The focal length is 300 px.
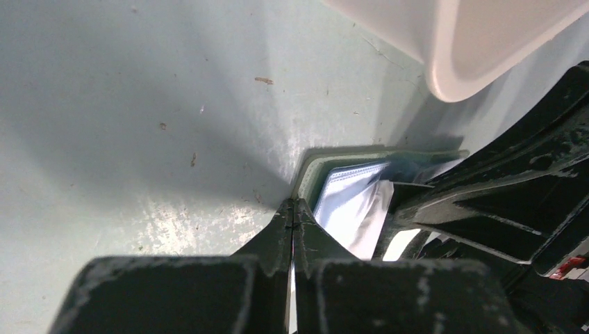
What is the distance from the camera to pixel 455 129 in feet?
0.694

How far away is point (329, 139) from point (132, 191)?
0.277 feet

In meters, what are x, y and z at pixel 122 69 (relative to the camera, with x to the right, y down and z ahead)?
(-0.046, -0.026, 0.078)

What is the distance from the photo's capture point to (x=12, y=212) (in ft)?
0.272

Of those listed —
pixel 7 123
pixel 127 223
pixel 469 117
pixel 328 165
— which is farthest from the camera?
pixel 469 117

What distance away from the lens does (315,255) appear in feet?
0.263

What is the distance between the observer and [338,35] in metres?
0.110

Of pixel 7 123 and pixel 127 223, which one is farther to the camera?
pixel 127 223

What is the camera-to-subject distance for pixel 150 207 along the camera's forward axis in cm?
10.7

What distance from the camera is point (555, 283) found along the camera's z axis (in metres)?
0.337

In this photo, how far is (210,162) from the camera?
11.1cm

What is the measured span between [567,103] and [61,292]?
23.8 centimetres

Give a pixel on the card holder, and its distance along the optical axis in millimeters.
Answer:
[347, 191], 168 millimeters

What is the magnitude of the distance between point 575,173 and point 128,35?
19.4 centimetres

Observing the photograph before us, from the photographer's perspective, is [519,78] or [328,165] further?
[519,78]

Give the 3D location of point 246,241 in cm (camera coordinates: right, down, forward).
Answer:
(-2.5, 3.7, 15.0)

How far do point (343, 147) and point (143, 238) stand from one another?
0.097 metres

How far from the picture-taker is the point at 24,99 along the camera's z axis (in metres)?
0.070
